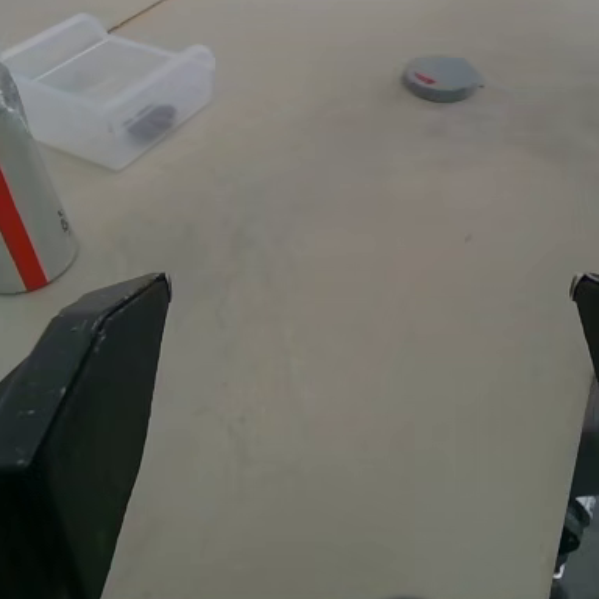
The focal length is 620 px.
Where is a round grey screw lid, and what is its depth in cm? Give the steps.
Pixel: (437, 78)
Edges: (403, 79), (481, 79)
Size in pixels = 481 - 403 = 78 px
Actual size ~ 5.2 cm
Distance = focal length * actual size / size in pixels = 620 * 5.2 / 78 = 41.3 cm
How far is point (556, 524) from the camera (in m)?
0.202
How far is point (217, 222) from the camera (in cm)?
30.7
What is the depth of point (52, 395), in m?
0.064
